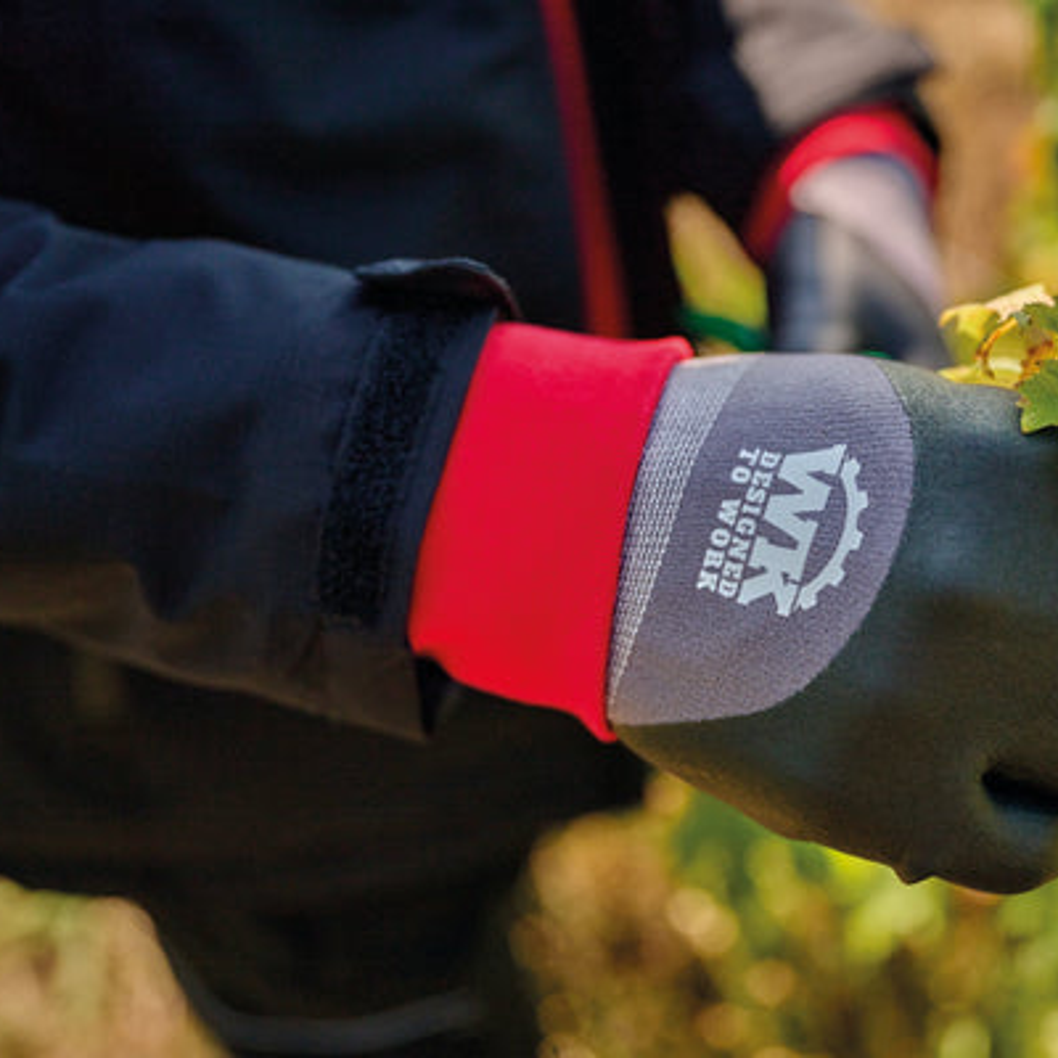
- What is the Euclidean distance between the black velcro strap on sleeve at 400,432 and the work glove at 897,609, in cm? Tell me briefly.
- Around 12.5 centimeters.
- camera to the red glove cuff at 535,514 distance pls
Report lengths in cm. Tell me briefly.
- Close to 43.5 centimeters.
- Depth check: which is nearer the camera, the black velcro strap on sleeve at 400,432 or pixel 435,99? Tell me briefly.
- the black velcro strap on sleeve at 400,432
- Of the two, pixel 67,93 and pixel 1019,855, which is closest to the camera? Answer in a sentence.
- The nearer one is pixel 1019,855.
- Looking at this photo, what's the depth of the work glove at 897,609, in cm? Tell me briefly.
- Close to 40.6 centimeters.
